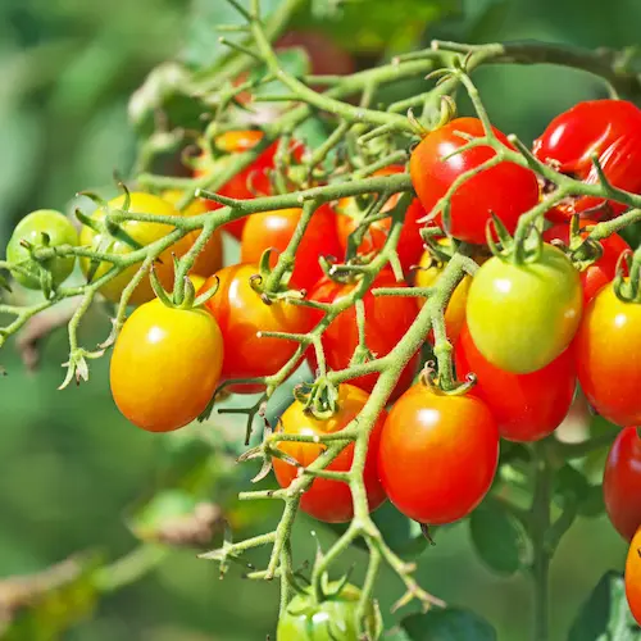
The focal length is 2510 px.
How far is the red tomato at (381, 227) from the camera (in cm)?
61.6
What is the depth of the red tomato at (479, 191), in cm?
56.1
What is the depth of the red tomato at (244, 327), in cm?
58.8
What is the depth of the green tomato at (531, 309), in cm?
53.7
